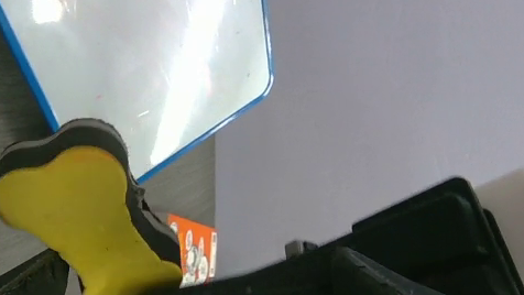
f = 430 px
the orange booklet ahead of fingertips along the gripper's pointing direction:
25 cm
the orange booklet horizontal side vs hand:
left
